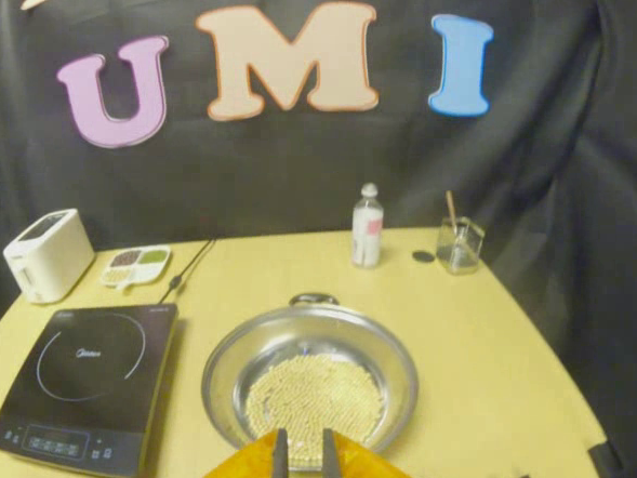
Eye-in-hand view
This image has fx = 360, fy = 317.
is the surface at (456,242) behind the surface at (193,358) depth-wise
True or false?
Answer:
true
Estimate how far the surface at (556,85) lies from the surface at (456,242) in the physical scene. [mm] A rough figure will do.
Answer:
598
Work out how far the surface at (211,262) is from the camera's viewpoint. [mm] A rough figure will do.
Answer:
787
